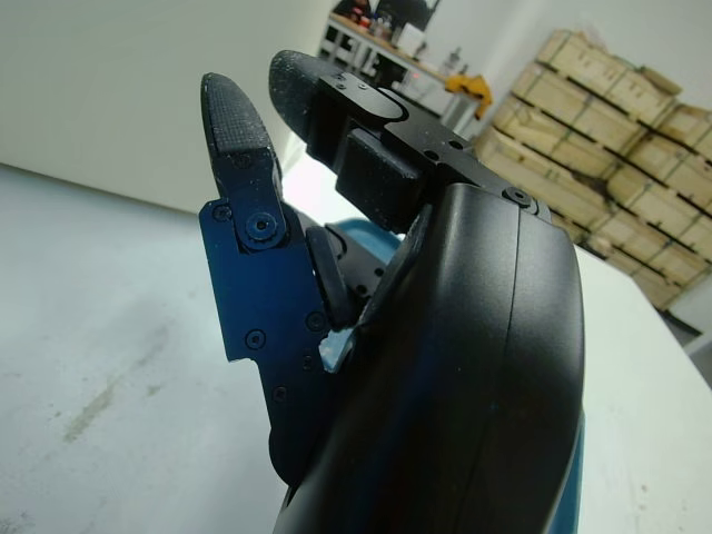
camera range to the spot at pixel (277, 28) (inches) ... 6.7
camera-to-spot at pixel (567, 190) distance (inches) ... 109.4
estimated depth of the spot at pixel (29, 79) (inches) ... 6.4
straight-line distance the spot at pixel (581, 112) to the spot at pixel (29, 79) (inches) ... 144.6
